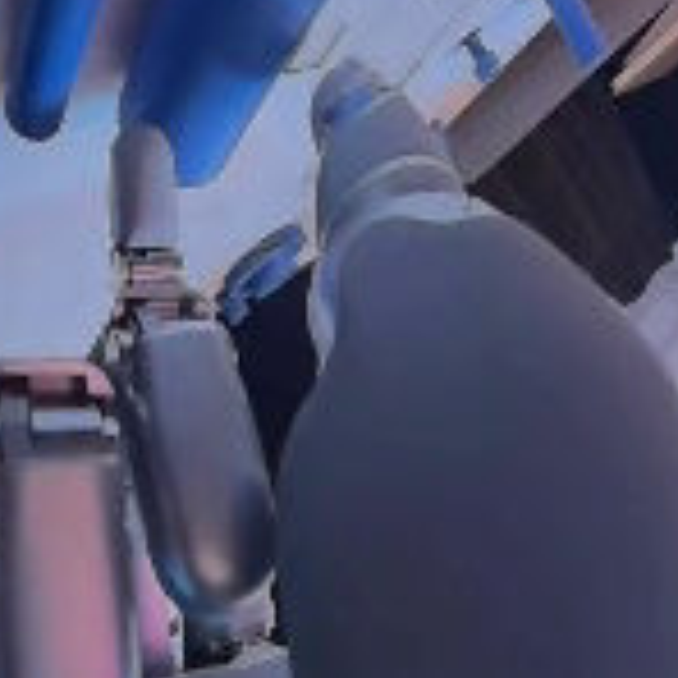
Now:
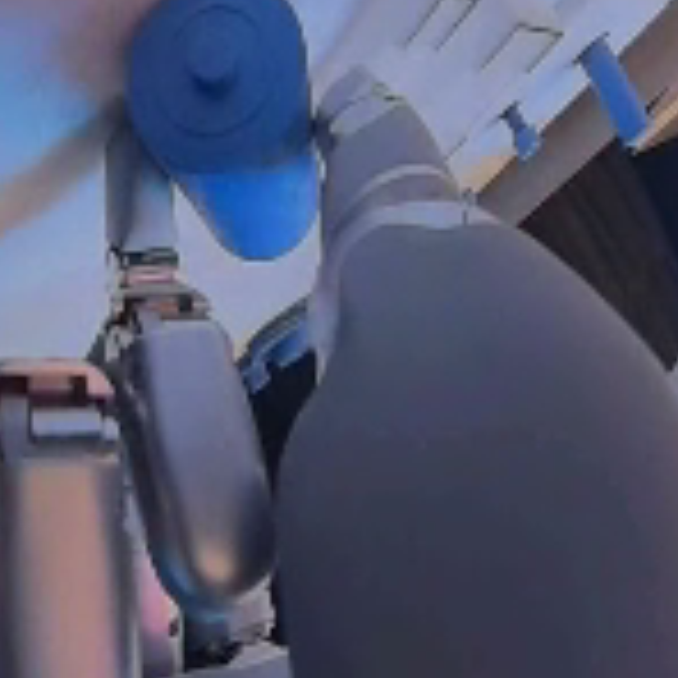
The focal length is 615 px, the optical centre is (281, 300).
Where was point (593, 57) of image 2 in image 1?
out of view
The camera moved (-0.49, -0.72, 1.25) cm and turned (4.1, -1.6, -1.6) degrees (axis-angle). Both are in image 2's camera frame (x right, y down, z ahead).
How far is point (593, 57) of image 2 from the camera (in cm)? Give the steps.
In image 1: out of view, so can't triangulate
Depth by eye ~ 26.3 cm
